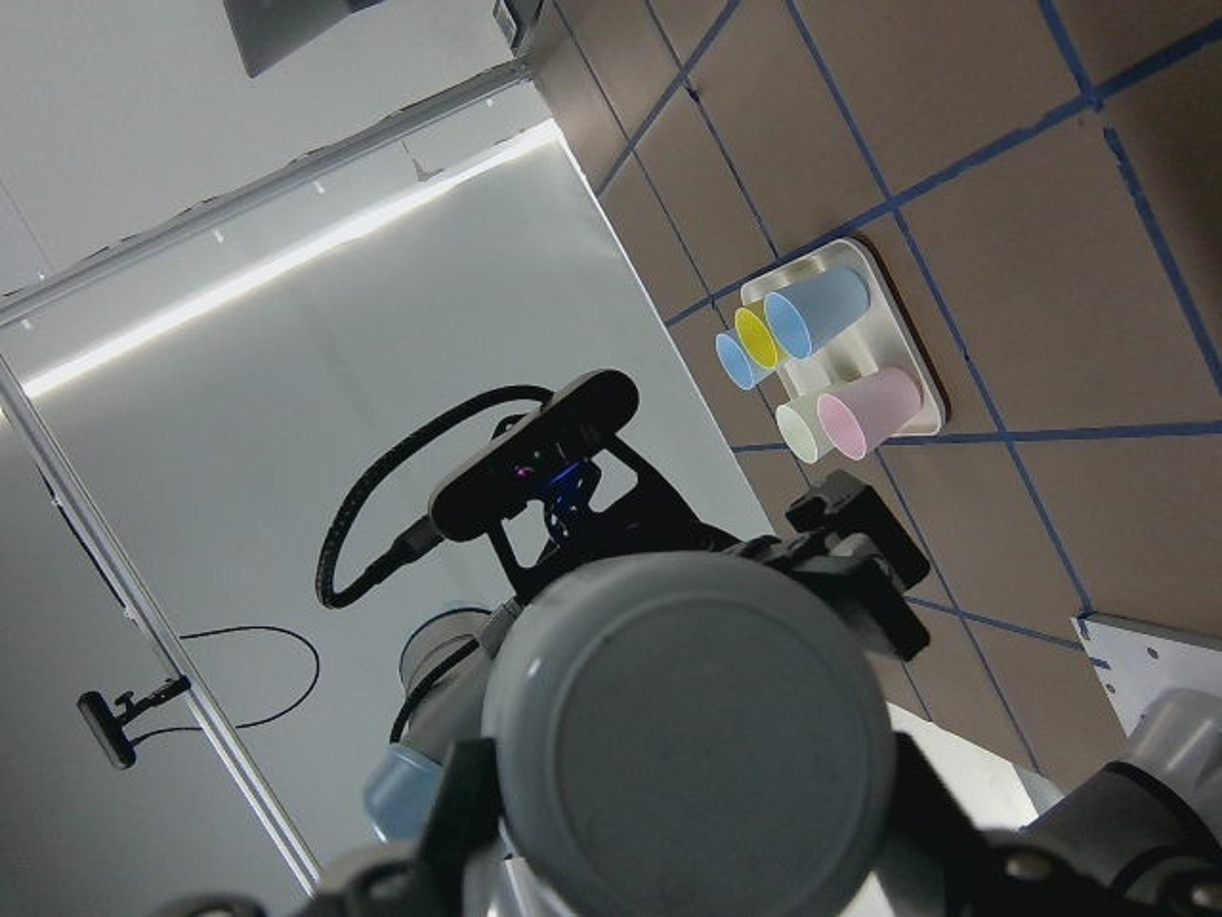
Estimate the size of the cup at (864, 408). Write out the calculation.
Real size: about 9.7 cm
Endpoints: (830, 436), (906, 375)
Size in the image = sqrt((906 - 830)^2 + (436 - 375)^2) = 97 px
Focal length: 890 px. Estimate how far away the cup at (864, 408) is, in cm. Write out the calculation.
Distance from the camera = focal length * real size / size in the image = 890 * 9.7 / 97 = 89.0 cm
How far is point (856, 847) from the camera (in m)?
0.14
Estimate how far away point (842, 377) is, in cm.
102.4
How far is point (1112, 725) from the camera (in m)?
0.90
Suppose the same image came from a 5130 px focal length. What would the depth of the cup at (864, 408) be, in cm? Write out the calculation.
Distance from the camera = focal length * real size / size in the image = 5130 * 9.7 / 97 = 513.0 cm
